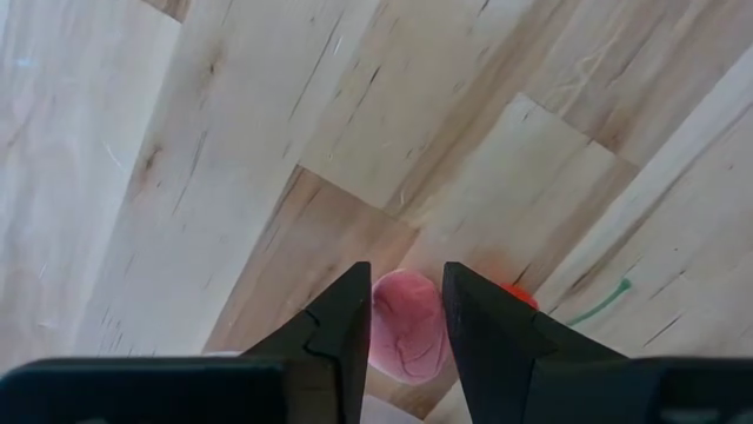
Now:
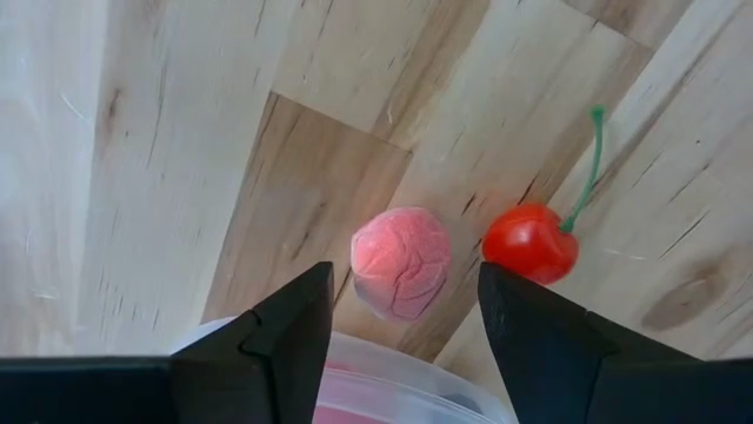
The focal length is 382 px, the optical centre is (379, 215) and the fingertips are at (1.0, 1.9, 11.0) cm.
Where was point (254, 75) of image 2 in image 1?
[284, 149]
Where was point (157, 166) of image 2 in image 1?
[180, 216]
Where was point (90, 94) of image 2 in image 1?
[132, 148]
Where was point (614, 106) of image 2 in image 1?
[604, 211]
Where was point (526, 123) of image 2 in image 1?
[524, 216]
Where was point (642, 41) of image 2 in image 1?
[630, 160]
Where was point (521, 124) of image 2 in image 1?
[520, 217]
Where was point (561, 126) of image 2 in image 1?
[555, 223]
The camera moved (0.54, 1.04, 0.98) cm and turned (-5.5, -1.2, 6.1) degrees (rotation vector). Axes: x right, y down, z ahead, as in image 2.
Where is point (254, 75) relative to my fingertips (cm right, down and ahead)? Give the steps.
Match in image 1: (284, 149)
Lens distortion: small
Corrected for the turn = (284, 149) rotated by (5.5, 1.2, -6.1) degrees = (282, 121)
Disparity in y = 121 - 75 = 46 px
Pixels from centre = 121 - 215 = -94 px
Depth = (focal length * move down - pixels from centre * move ahead) / disparity = (382 * 1.04 - (-94) * 0.98) / 46 = (397.28 - (-92.12)) / 46 = 489.4 / 46 = 10.6 cm
Right of the camera = (x - centre x) * depth / focal length = (254 - 379) * 10.6 / 382 = -3.5 cm
Down from the camera = (y - centre y) * depth / focal length = (75 - 215) * 10.6 / 382 = -3.9 cm
Offset = (right, down, depth) - fingertips = (-3.5, -3.9, 10.6) - (1.0, 1.9, 11.0) = (-4.5, -5.8, -0.4) cm
Would closing now pinch that exact spot? no
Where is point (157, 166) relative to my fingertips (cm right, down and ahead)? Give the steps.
Match in image 1: (180, 216)
Lens distortion: small
Corrected for the turn = (180, 216) rotated by (5.5, 1.2, -6.1) degrees = (189, 200)
Disparity in y = 200 - 166 = 34 px
Pixels from centre = 200 - 215 = -15 px
Depth = (focal length * move down - pixels from centre * move ahead) / disparity = (382 * 1.04 - (-15) * 0.98) / 34 = (397.28 - (-14.7)) / 34 = 411.98 / 34 = 12.1 cm
Right of the camera = (x - centre x) * depth / focal length = (157 - 379) * 12.1 / 382 = -7.0 cm
Down from the camera = (y - centre y) * depth / focal length = (166 - 215) * 12.1 / 382 = -1.6 cm
Offset = (right, down, depth) - fingertips = (-7.0, -1.6, 12.1) - (1.0, 1.9, 11.0) = (-8.0, -3.5, 1.1) cm
Would closing now pinch that exact spot? no
